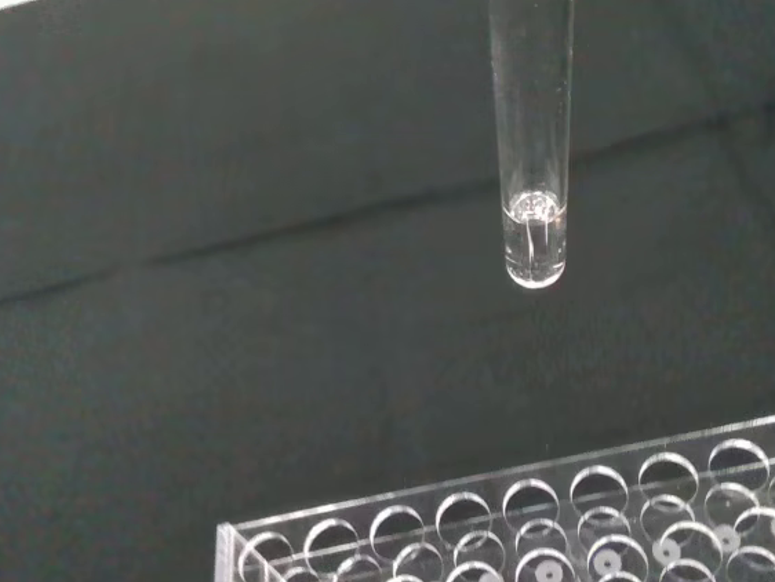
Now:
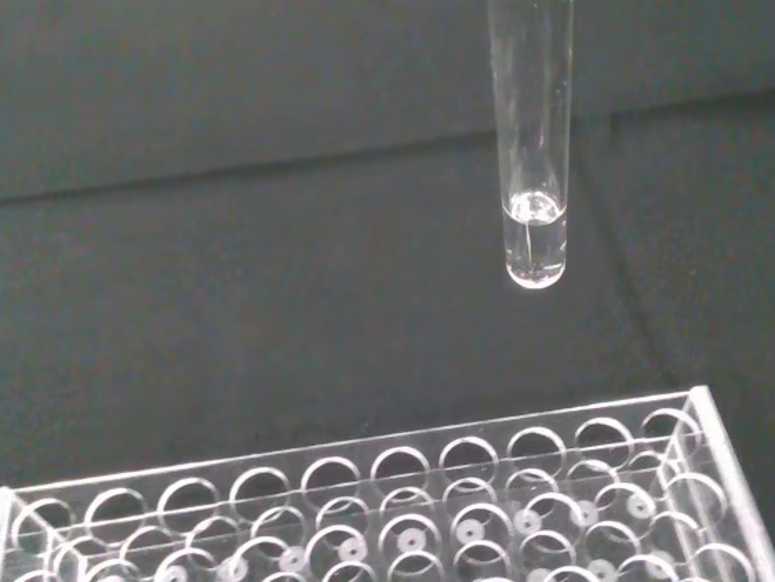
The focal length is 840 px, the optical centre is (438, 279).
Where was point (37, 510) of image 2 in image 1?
[257, 546]
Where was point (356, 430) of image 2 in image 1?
[538, 452]
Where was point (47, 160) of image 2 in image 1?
[220, 215]
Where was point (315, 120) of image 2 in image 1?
[460, 149]
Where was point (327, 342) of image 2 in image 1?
[498, 366]
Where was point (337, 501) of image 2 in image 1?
[530, 523]
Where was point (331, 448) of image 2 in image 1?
[519, 472]
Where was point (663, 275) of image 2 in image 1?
out of view
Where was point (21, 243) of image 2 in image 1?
[206, 294]
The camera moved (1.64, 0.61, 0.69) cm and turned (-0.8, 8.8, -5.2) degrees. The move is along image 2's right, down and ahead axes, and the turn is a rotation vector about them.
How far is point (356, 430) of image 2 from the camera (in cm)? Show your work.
Same point in image 1: (538, 452)
Lens distortion: small
Corrected for the turn = (538, 452) rotated by (0.8, -8.8, 5.2) degrees = (393, 441)
Disparity in x = 393 − 356 = 37 px
Pixels from centre = 393 − 438 = -45 px
Depth = (focal length × move right − pixels from centre × move ahead) ÷ disparity = (840 × 1.64 − (-45) × 0.69) ÷ 37 = (1377.6 − (-31.05)) ÷ 37 = 1408.65 ÷ 37 = 38.1 cm
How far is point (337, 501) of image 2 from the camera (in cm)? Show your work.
Same point in image 1: (530, 523)
Lens distortion: small
Corrected for the turn = (530, 523) rotated by (0.8, -8.8, 5.2) degrees = (379, 511)
Disparity in x = 379 − 337 = 42 px
Pixels from centre = 379 − 438 = -59 px
Depth = (focal length × move right − pixels from centre × move ahead) ÷ disparity = (840 × 1.64 − (-59) × 0.69) ÷ 42 = (1377.6 − (-40.71)) ÷ 42 = 1418.31 ÷ 42 = 33.8 cm
